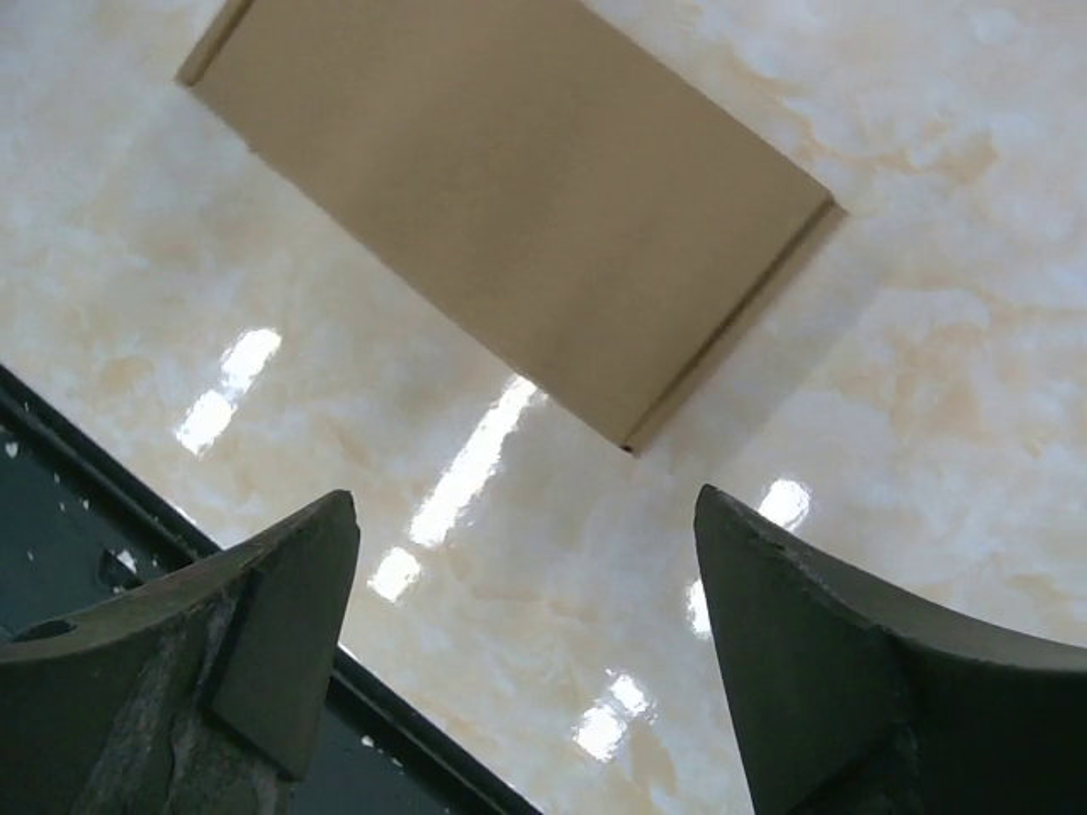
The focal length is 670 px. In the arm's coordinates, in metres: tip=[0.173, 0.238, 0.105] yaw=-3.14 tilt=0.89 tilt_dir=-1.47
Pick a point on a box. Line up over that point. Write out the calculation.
Box: pixel (512, 211)
Going straight down, the gripper lands at: (560, 472)
Offset right in the picture ≈ -0.011 m
Offset up in the picture ≈ 0.078 m
Picture right, in the arm's axes = (cos(yaw), sin(yaw)) = (cos(-3.14), sin(-3.14)) = (-1.000, -0.002)
Picture up, in the arm's axes = (-sin(yaw), cos(yaw)) = (0.002, -1.000)
Move = offset right × picture right + offset up × picture up = -0.011 × (-1.000, -0.002) + 0.078 × (0.002, -1.000) = (0.011, -0.078) m
Goal = tip + move = (0.173, 0.238) + (0.011, -0.078) = (0.184, 0.160) m
Distance to move = √(0.011² + (-0.078)²) = 0.079 m
Lined up before moving (within 0.02 m)? 0.079 ≥ 0.02, so no
